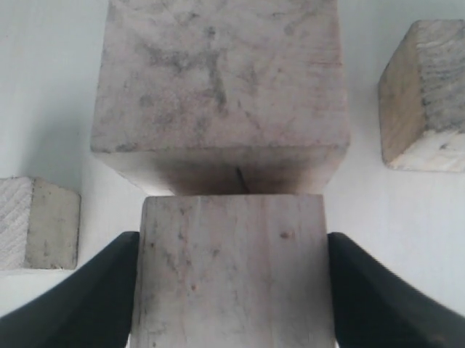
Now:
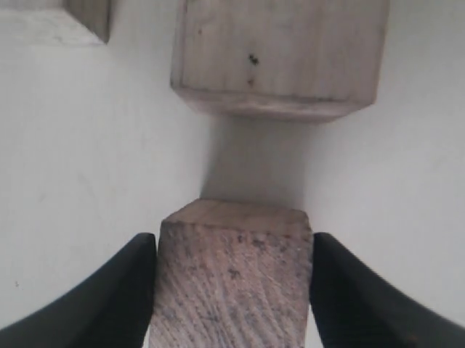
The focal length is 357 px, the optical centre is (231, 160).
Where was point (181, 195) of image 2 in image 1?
out of view
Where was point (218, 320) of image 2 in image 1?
out of view
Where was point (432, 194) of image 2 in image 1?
out of view
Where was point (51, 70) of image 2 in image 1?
[25, 297]
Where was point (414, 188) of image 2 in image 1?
out of view
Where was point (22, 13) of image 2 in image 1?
out of view
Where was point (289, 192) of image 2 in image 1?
out of view
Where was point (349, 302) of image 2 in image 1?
on the gripper
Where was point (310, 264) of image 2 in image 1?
on the gripper
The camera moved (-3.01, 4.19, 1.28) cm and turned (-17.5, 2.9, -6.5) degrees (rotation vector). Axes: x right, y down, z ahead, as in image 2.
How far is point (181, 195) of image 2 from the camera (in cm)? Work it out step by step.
In image 1: out of view, so can't triangulate
Depth by eye: about 16.8 cm
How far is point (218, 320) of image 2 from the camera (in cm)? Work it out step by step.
In image 1: out of view, so can't triangulate
Depth by eye: about 10.8 cm
